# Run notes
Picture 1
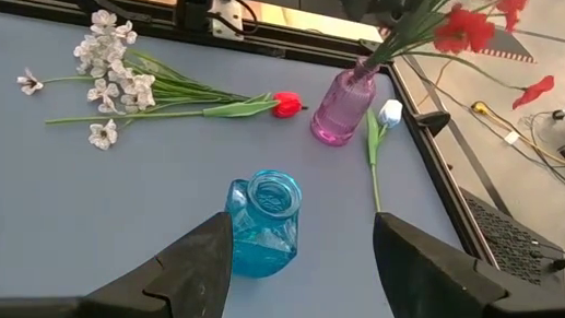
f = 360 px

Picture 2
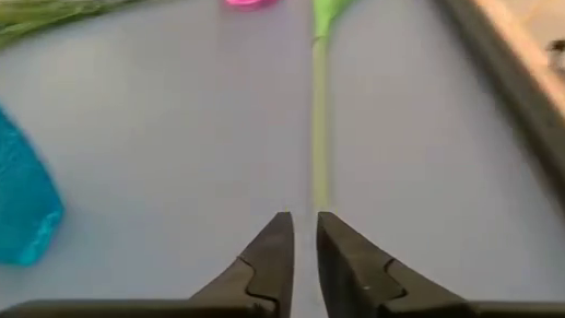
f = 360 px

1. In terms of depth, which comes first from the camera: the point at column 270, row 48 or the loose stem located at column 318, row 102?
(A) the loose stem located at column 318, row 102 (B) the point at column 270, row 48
A
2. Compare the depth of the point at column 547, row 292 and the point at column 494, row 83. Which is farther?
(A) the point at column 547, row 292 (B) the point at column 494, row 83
B
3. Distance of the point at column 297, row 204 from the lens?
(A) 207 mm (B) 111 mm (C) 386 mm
A
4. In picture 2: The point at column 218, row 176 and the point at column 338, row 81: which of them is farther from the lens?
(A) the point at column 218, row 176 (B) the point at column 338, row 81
B
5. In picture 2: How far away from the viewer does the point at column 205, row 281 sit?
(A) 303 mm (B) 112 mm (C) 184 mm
C
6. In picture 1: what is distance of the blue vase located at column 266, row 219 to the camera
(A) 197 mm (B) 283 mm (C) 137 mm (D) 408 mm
B
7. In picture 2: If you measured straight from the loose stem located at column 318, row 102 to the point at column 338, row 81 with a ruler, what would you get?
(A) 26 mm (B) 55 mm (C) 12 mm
A
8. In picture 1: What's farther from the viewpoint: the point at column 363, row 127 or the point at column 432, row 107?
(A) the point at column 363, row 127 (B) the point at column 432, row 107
B
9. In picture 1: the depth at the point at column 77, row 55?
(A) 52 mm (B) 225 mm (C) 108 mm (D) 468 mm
D
